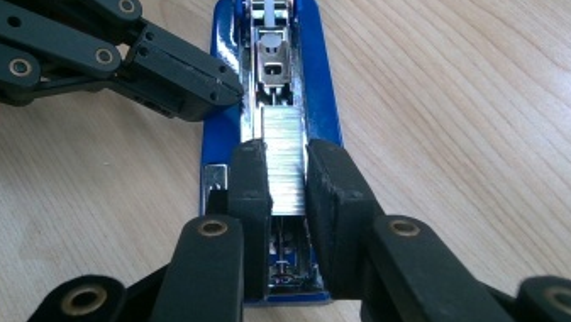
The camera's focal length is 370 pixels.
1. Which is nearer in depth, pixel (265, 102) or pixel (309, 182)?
Pixel (309, 182).
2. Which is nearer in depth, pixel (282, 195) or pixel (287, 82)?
Pixel (282, 195).
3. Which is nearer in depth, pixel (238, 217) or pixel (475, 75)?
Pixel (238, 217).
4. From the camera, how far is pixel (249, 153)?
9.0 cm.
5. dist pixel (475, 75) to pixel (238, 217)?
14.9 cm.
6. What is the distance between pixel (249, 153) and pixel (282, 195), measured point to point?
1.5 cm.
